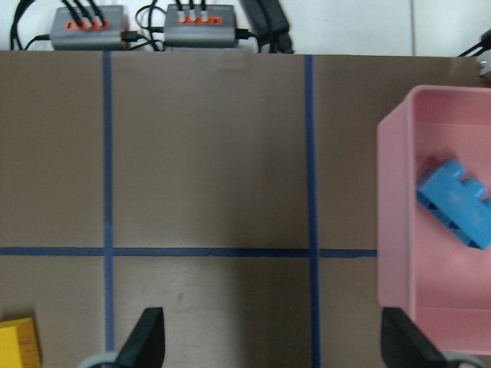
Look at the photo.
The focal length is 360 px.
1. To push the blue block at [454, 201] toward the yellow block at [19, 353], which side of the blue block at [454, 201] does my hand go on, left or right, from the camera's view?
right
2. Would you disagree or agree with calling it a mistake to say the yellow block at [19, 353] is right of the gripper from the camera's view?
agree
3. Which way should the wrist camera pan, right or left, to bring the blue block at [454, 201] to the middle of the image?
right
